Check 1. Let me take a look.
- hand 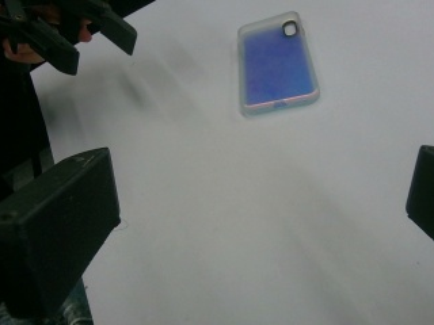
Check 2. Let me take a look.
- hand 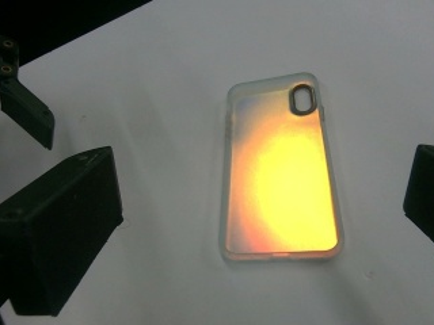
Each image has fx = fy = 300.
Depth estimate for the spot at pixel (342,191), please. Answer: 7.1 inches
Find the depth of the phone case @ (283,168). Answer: 8.0 inches
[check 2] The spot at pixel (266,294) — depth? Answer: 6.4 inches
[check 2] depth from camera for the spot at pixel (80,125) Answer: 11.4 inches
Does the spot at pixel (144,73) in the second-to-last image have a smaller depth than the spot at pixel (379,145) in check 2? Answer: No
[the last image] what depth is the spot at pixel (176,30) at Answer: 13.2 inches
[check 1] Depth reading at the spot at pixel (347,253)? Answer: 6.9 inches
